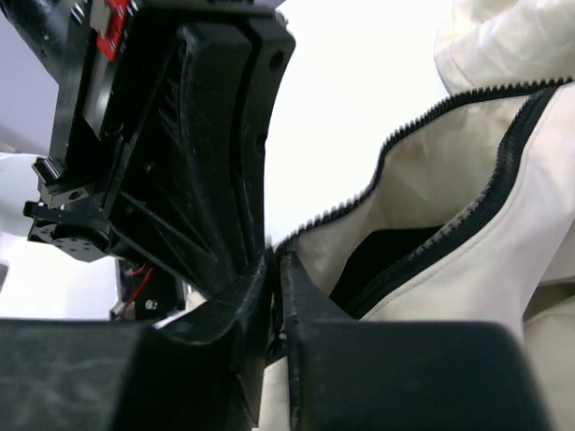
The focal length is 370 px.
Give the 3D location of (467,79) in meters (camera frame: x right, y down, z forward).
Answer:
(0.134, -0.102, 0.268)

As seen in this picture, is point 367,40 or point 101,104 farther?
point 367,40

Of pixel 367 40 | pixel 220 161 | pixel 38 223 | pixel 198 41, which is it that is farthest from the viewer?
pixel 367 40

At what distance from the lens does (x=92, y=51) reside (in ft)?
0.37

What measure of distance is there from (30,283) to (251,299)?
65.3cm

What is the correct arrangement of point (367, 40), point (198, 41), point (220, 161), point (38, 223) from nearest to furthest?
point (198, 41), point (220, 161), point (38, 223), point (367, 40)

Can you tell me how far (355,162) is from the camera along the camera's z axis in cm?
34.9

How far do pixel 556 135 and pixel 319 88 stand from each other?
313 millimetres

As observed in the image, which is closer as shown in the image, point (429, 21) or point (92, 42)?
point (92, 42)

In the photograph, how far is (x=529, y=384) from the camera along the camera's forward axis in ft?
0.10

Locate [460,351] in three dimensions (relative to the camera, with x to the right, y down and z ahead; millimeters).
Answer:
(15, 12, 32)

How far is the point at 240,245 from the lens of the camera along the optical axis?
152 millimetres

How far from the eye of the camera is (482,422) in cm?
2.8

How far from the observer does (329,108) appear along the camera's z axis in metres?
0.39

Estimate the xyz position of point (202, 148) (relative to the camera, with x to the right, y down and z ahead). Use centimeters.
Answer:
(-3.0, -2.3, 12.8)

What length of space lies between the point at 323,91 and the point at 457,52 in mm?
153

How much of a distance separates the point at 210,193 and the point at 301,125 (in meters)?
0.28

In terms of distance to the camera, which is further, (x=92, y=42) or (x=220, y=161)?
(x=220, y=161)

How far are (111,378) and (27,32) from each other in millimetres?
164

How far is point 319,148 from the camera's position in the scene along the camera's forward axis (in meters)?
0.38

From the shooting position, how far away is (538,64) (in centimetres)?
20.9

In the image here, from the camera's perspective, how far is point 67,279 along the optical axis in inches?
21.43

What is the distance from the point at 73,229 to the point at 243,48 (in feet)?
0.97
